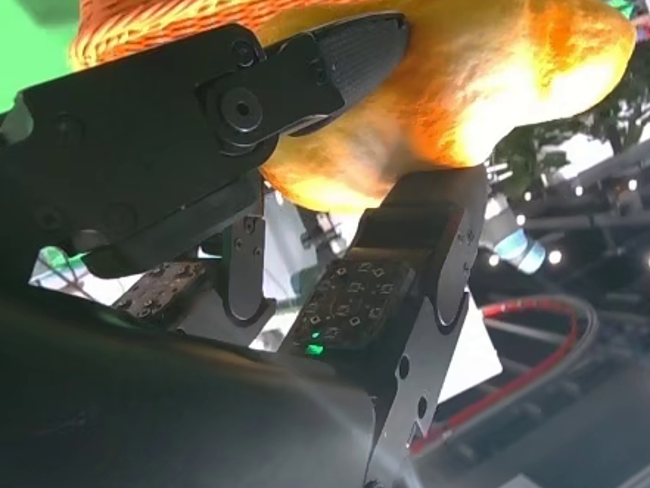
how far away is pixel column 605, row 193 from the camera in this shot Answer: 4.925 meters
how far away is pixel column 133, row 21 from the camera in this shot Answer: 0.290 meters
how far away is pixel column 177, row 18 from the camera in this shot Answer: 0.293 meters
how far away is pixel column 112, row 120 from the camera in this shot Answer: 0.073 meters
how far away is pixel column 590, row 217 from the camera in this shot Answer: 4.985 meters
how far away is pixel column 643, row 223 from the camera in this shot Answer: 4.832 meters
